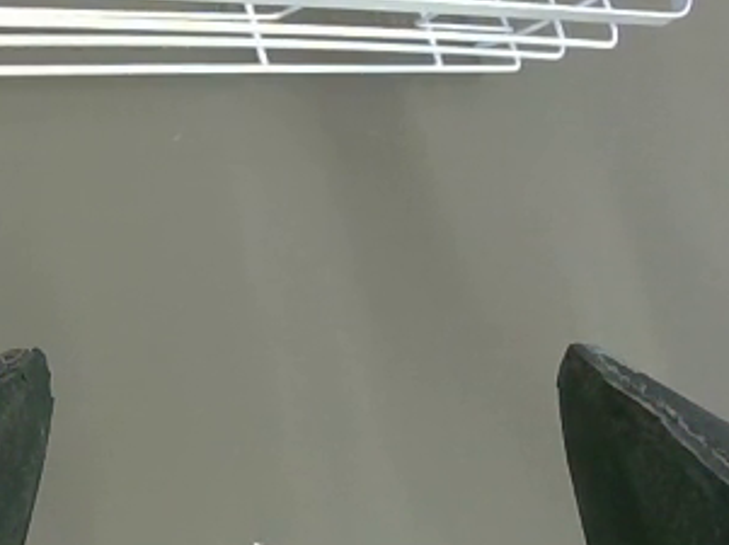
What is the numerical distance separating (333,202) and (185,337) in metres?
0.102

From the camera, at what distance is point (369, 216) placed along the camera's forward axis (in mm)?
445

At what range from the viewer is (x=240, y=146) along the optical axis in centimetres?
40.9

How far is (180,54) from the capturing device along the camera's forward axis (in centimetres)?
40.2

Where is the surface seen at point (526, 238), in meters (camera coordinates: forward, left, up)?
(0.510, -0.085, 0.018)

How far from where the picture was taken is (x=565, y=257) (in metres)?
0.524

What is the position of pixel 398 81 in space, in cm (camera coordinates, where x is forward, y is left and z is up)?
(47.9, -1.7, 9.7)

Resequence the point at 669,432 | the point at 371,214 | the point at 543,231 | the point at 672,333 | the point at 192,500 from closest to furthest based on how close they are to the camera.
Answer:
the point at 669,432
the point at 192,500
the point at 371,214
the point at 543,231
the point at 672,333

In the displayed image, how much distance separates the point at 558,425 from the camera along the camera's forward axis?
0.487 m

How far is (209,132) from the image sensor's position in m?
0.401

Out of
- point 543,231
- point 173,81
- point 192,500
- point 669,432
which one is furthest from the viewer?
point 543,231

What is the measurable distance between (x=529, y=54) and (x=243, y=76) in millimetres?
178

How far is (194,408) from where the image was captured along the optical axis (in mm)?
364

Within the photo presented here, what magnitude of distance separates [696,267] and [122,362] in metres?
0.389

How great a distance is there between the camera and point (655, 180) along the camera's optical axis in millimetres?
597

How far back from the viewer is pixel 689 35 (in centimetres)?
67.1

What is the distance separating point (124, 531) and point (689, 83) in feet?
1.618

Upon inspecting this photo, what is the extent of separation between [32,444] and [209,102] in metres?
0.285

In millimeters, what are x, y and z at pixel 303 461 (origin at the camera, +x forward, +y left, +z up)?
(389, 25, -77)

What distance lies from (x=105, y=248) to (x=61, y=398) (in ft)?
0.199

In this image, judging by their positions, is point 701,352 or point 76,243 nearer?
point 76,243

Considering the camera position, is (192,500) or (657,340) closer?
(192,500)

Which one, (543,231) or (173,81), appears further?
(543,231)
